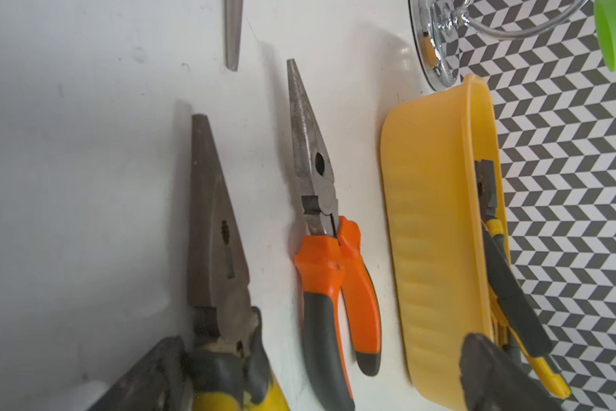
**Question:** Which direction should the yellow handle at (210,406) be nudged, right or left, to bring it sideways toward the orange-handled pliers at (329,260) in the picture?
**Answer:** right

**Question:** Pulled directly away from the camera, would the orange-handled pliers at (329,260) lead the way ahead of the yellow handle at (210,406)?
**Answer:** yes

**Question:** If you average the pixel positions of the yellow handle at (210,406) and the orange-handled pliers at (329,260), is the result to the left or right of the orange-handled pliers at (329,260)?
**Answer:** left

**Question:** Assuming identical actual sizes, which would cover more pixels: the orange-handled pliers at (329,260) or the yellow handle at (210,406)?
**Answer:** the yellow handle

